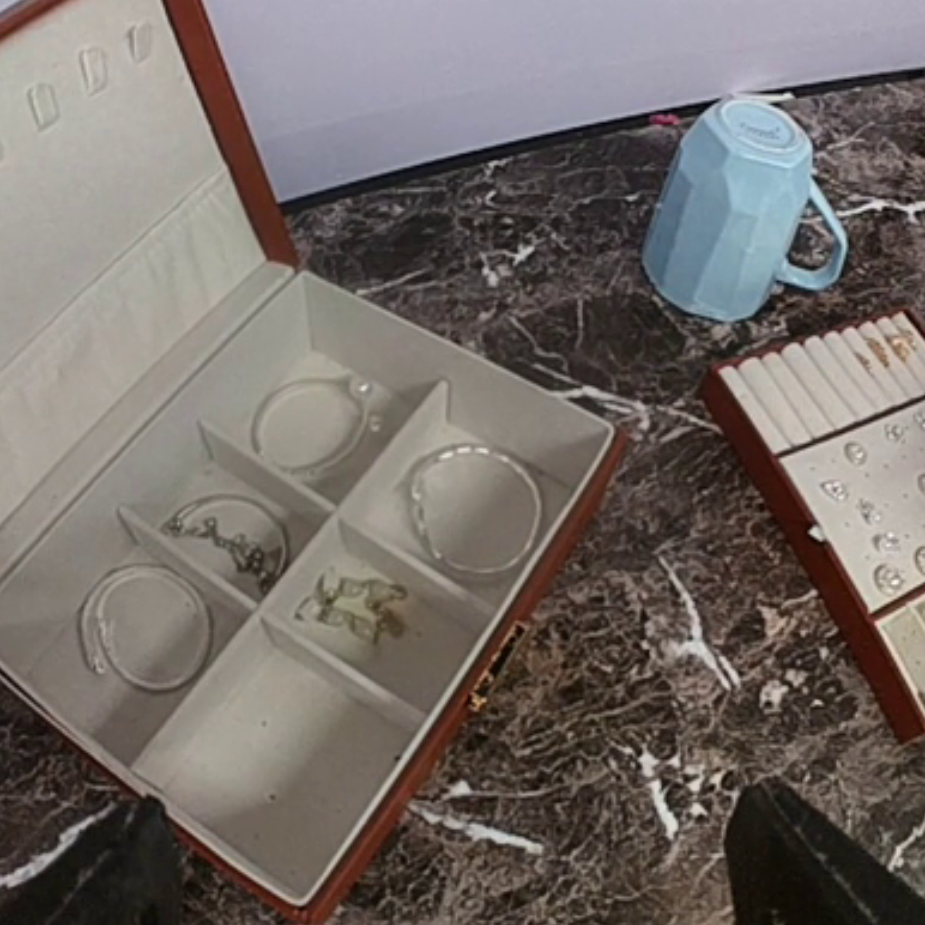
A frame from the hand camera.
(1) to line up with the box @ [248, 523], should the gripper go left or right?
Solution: left
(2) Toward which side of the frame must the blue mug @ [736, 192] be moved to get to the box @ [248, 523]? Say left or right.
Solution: left
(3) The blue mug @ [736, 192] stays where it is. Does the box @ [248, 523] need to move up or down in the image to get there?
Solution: up
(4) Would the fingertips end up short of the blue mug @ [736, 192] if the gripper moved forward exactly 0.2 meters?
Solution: yes
